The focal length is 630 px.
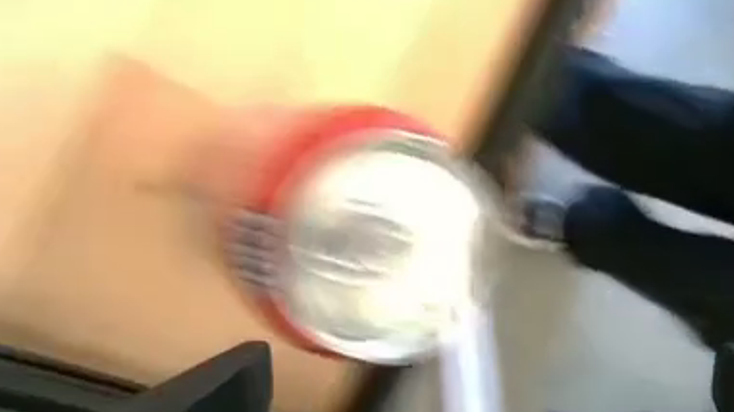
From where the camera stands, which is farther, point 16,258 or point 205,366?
point 16,258

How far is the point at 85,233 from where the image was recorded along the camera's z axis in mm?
239

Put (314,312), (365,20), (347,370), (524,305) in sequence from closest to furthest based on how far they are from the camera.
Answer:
1. (314,312)
2. (365,20)
3. (347,370)
4. (524,305)

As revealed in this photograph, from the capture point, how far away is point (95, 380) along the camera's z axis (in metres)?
0.242

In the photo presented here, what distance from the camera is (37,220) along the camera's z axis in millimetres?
232

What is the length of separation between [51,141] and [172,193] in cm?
4.3

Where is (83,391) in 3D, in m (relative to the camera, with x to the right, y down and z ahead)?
(-0.102, 0.068, 0.233)

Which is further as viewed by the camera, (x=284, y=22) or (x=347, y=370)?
(x=347, y=370)

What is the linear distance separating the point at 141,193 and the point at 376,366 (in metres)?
0.127

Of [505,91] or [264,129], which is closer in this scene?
[264,129]

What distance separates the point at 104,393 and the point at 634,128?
2.803ft

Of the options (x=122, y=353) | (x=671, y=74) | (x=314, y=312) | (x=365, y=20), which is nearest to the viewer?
(x=314, y=312)

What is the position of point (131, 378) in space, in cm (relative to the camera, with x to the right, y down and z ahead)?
(-9.3, 6.9, 25.3)

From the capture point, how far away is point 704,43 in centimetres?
154.6

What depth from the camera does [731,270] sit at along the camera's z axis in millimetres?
793

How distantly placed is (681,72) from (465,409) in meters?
1.555

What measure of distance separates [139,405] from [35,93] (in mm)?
178

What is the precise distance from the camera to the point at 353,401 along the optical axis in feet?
0.960

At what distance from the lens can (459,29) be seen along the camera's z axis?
291mm

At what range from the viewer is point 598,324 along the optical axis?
4.923 ft

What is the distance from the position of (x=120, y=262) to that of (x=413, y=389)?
0.411ft

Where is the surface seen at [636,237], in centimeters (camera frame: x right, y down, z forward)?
(44.4, 5.2, 98.4)

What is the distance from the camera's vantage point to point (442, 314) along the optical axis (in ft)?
0.533
